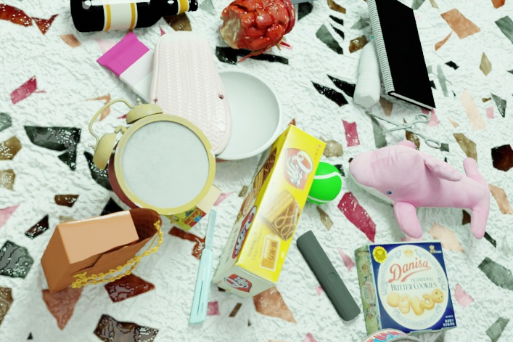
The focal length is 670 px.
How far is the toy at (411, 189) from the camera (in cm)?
108.0
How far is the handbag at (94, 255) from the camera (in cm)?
78.4
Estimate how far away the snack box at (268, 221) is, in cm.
93.9
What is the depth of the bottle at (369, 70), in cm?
115.5
